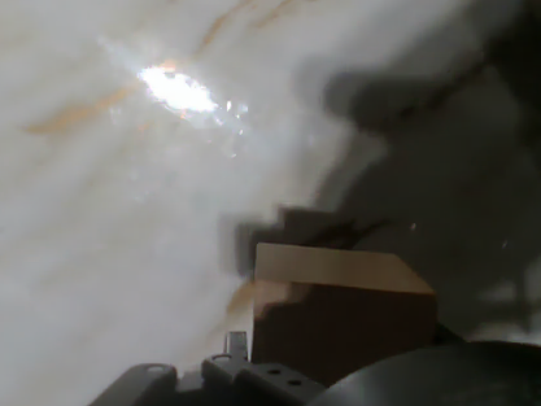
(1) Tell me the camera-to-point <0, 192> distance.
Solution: ~334 mm
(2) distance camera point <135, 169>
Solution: ~335 mm
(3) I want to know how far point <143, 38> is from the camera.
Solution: ~323 mm
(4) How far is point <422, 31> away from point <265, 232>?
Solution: ~141 mm
